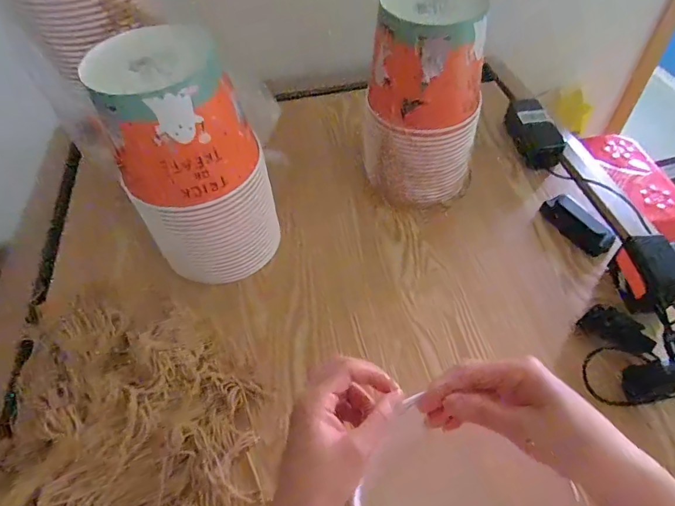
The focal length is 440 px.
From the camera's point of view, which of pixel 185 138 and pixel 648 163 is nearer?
pixel 185 138

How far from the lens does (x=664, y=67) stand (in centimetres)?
215.0

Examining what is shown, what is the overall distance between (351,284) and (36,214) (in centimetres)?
48.1

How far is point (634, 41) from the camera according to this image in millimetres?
1053

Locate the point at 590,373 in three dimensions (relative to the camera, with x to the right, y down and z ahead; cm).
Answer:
(29.2, 13.9, 49.5)

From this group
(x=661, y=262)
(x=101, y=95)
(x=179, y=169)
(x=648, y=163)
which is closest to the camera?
(x=101, y=95)

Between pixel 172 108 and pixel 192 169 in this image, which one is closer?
pixel 172 108

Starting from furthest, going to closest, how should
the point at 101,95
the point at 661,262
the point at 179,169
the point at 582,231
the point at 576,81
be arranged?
the point at 576,81
the point at 582,231
the point at 661,262
the point at 179,169
the point at 101,95

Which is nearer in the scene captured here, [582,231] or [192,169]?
[192,169]

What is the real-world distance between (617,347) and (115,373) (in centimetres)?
55.9

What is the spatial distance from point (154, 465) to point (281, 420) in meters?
0.13

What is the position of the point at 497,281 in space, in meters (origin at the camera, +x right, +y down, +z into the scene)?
(0.220, 0.039, 0.592)

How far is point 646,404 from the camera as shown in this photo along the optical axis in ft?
1.55

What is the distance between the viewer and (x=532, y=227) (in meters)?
0.64

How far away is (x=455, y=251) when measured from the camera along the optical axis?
62.2 centimetres

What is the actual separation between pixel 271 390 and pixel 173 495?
13.3 cm

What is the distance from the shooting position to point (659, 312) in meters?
0.51

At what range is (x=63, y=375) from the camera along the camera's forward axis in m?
0.48

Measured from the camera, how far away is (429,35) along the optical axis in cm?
48.6

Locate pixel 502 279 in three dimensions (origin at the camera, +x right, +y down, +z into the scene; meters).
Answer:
(0.227, 0.037, 0.594)

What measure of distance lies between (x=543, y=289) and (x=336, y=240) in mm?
293

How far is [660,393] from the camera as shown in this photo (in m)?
0.47

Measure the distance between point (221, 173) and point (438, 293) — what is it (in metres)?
0.31
